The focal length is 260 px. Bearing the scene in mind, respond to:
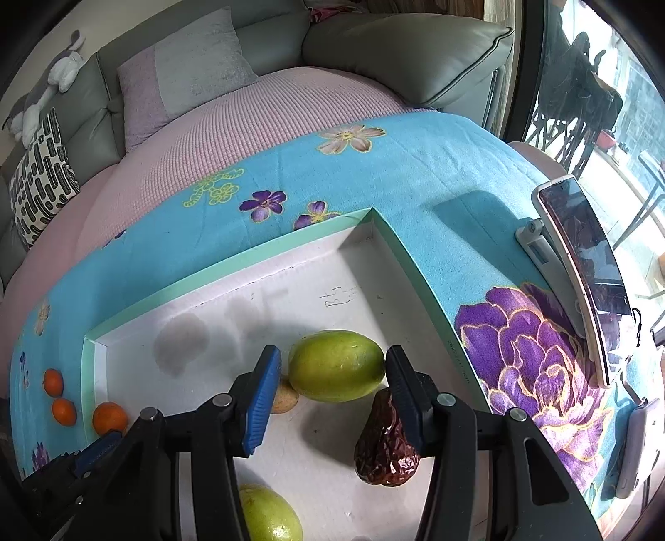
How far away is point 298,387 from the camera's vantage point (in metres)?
0.12

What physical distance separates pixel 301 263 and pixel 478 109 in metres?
0.49

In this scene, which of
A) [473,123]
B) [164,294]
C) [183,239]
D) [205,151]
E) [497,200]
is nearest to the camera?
[164,294]

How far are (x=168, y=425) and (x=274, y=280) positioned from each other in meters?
0.13

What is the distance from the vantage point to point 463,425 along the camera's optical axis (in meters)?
0.06

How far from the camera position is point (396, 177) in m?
0.22

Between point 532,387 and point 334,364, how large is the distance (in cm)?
13.1

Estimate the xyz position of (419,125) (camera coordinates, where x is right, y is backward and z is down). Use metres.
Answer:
(0.114, -0.269, -0.208)

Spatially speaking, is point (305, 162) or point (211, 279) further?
point (305, 162)

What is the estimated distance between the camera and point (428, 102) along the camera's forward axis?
12.34 inches

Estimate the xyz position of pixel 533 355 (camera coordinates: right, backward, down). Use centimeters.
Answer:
(13.3, -12.4, 4.5)

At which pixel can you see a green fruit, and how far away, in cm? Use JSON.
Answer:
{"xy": [336, 366], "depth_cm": 11.4}

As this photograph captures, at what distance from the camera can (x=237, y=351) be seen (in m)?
0.16

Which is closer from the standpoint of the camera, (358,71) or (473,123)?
(473,123)

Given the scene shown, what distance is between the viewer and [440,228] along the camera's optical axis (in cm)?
18.4

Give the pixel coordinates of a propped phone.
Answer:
(582, 266)

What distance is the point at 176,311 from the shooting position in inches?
7.11

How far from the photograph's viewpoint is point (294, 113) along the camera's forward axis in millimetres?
327

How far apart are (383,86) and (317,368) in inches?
18.88
